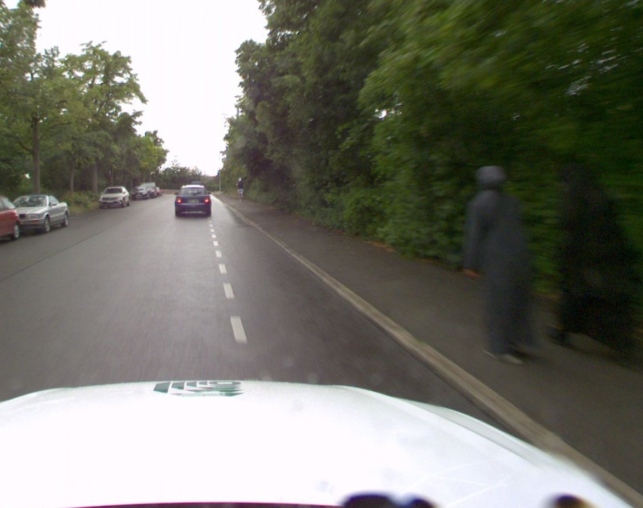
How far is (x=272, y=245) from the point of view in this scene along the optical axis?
12940 mm

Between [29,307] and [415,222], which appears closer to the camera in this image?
[29,307]

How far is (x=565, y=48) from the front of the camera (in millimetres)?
6257

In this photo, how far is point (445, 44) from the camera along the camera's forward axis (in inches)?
222

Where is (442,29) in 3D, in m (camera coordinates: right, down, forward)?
(1.16, -2.23, 5.52)

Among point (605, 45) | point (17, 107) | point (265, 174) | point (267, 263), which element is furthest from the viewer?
point (265, 174)

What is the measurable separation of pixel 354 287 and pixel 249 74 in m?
11.2

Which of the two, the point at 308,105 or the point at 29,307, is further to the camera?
the point at 308,105

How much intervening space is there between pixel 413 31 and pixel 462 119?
1605 millimetres

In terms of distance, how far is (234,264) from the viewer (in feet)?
32.9

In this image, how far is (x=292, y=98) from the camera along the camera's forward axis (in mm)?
14322

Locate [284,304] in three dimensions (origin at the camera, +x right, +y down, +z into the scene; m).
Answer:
(-0.54, 0.64, 7.14)

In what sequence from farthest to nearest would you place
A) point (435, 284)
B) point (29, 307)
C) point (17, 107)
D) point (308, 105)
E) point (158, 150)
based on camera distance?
1. point (158, 150)
2. point (17, 107)
3. point (308, 105)
4. point (435, 284)
5. point (29, 307)

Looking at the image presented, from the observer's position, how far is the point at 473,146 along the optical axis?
8079mm

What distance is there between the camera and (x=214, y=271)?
9248 millimetres

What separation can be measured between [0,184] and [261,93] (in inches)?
831

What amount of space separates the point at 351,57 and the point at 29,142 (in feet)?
76.7

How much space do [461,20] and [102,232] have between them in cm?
1378

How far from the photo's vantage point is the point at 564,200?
16.2 ft

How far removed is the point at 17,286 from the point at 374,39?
645cm

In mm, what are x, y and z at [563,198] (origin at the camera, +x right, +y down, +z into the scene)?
(1887, -488, 4961)

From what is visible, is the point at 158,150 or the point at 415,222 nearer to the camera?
the point at 415,222

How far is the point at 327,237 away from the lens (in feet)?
45.6
